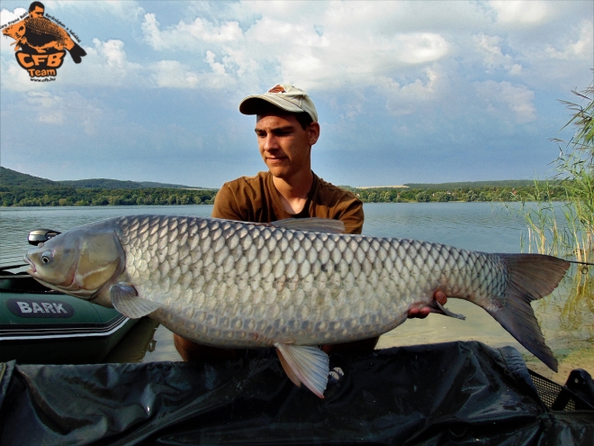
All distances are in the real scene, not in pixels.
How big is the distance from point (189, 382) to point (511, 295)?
4.02ft

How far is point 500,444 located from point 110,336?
221 centimetres

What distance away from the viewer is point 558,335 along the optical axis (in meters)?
3.11

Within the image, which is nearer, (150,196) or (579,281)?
(579,281)

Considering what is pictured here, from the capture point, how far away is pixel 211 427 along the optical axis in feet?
4.19

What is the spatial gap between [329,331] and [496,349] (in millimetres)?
786

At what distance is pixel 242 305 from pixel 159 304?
269 mm

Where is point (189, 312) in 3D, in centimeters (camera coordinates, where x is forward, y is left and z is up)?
(133, 35, -29)

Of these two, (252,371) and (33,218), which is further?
(33,218)

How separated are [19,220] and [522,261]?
1951cm

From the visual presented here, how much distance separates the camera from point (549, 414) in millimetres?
1342

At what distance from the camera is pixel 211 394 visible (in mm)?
1378

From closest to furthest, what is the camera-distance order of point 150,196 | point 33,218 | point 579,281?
1. point 579,281
2. point 33,218
3. point 150,196

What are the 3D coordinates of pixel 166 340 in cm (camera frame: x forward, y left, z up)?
(323, 103, -92)

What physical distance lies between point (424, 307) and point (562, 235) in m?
5.42

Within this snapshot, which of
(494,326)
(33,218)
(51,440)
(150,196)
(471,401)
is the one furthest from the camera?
(150,196)

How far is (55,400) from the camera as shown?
1.30m

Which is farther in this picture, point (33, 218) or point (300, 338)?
point (33, 218)

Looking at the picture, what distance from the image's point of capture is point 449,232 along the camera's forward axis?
11.0 metres

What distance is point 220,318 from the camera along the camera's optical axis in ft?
4.38

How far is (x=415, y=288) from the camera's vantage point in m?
1.46

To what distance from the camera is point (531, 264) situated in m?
1.56

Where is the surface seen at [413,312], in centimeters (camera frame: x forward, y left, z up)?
(150, -43, -33)
